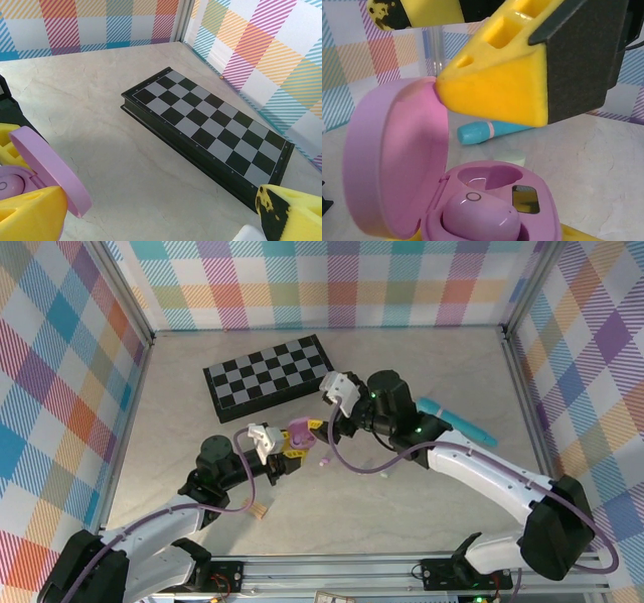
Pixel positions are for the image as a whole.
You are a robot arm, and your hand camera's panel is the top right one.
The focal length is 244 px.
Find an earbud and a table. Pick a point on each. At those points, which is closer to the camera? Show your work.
Earbud: at (480, 223), depth ≈ 5.8 cm
Table: at (605, 176), depth ≈ 42.8 cm
Depths: 5.8 < 42.8
Closer: earbud
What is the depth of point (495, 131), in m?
0.511
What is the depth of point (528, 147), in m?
0.507
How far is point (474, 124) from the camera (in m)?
0.498
